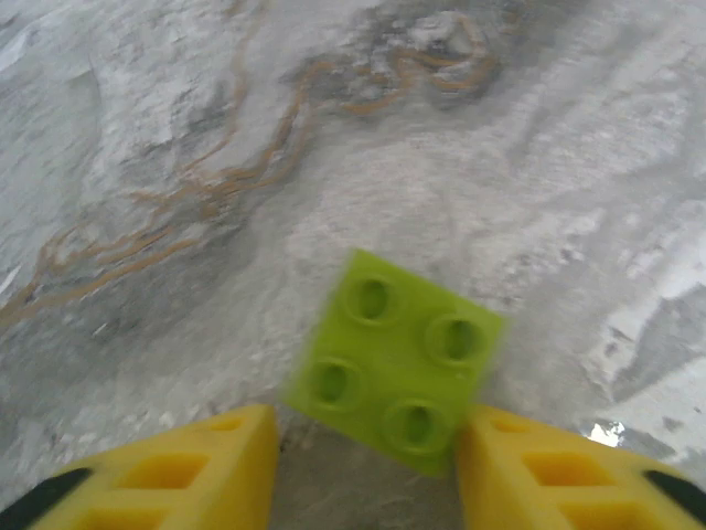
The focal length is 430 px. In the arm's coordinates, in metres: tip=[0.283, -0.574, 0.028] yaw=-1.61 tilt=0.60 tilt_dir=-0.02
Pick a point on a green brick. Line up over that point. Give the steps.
Green brick: pixel (395, 361)
Going straight down, the gripper lands at: (364, 428)
Offset right in the image ~ 0.006 m
Offset up in the image ~ 0.015 m
Image right, in the arm's axes = (cos(yaw), sin(yaw)) = (cos(-1.61), sin(-1.61)) = (-0.039, -0.999)
Image up, in the arm's axes = (-sin(yaw), cos(yaw)) = (0.999, -0.039)
Move = offset right * image right + offset up * image up = 0.006 * (-0.039, -0.999) + 0.015 * (0.999, -0.039) = (0.015, -0.007) m
Goal = tip + move = (0.283, -0.574) + (0.015, -0.007) = (0.298, -0.581) m
Length of the move = sqrt(0.015**2 + (-0.007)**2) = 0.017 m
Already lined up (within 0.02 m)? 0.017 < 0.02, so yes
